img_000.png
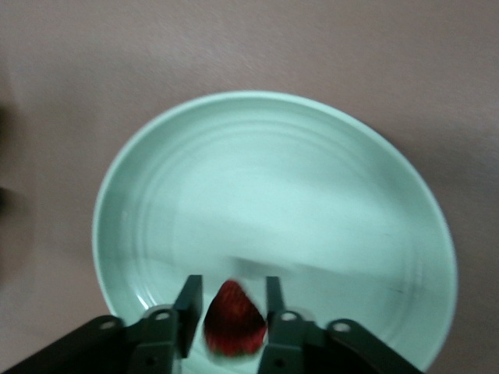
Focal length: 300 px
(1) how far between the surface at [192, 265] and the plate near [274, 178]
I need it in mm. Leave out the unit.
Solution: 81
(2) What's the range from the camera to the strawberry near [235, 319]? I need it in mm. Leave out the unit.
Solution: 135
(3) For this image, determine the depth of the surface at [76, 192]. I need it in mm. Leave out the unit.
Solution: 210
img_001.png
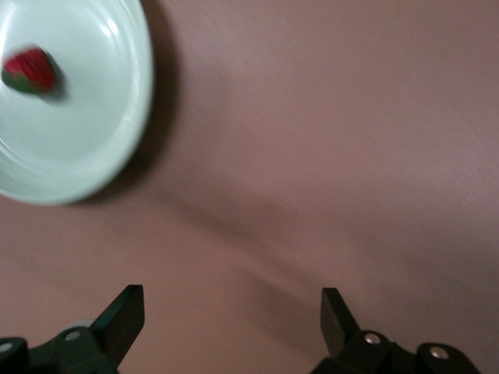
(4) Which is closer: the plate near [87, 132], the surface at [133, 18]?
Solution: surface at [133, 18]
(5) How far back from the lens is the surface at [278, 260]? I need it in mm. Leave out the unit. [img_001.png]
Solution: 225
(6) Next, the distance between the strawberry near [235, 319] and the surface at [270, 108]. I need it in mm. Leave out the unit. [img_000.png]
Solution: 100
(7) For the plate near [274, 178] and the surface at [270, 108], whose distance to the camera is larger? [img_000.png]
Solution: plate near [274, 178]
